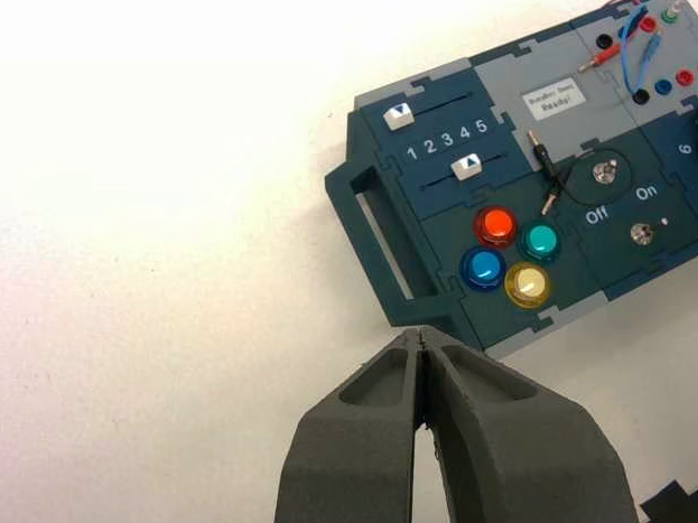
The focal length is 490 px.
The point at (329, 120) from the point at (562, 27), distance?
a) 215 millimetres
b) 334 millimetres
a

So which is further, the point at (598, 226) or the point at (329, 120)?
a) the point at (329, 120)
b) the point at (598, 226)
a

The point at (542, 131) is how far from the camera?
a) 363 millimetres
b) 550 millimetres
a

